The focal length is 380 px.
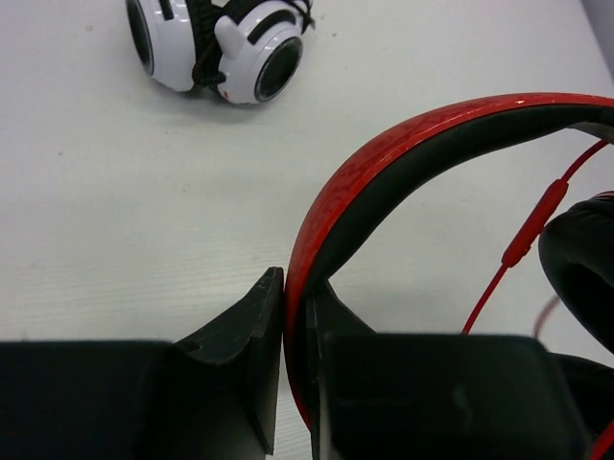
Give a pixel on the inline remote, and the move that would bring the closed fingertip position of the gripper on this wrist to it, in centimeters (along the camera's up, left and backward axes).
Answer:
(537, 216), offset (2.4, -9.8, -0.1)

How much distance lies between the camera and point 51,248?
0.934 feet

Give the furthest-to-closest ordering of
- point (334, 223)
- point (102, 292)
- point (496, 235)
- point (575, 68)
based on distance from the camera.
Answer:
point (575, 68) → point (496, 235) → point (102, 292) → point (334, 223)

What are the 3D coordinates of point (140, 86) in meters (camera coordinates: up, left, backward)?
(0.138, 0.157, -0.346)

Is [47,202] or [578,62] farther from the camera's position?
[578,62]

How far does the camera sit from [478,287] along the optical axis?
0.413 meters

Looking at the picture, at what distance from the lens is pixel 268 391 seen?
0.092 m

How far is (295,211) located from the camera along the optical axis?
0.363 m

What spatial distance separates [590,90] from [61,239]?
2.508 ft

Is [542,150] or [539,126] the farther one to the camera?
[542,150]

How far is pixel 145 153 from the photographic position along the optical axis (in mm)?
330

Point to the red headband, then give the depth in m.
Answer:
(403, 144), 0.103 m

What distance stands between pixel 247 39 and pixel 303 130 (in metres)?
0.116

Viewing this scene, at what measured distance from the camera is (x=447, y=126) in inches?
4.05

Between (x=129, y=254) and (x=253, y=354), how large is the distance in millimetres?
268

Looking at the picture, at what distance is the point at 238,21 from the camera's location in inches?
11.46

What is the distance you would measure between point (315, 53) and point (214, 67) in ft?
0.537

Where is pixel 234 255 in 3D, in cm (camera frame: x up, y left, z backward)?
(-1.8, 6.6, -33.1)

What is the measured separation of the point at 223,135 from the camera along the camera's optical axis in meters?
0.360
